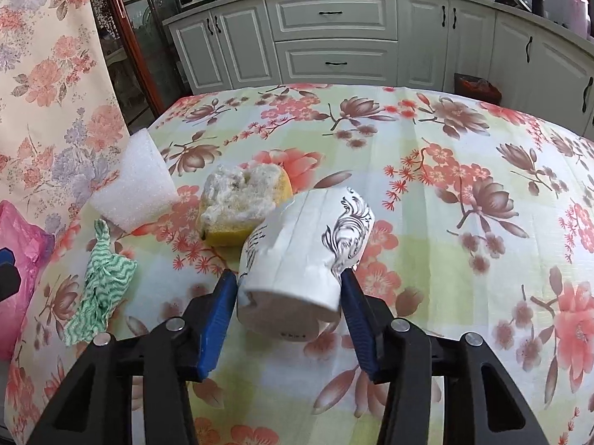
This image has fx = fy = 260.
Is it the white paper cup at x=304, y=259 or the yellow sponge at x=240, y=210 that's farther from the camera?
yellow sponge
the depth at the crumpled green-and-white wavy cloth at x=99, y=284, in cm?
13.9
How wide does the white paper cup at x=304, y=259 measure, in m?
0.047
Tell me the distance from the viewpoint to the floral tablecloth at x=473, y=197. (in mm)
164
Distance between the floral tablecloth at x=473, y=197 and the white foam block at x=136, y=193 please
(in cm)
27.4
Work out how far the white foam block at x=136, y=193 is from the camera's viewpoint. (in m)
0.187
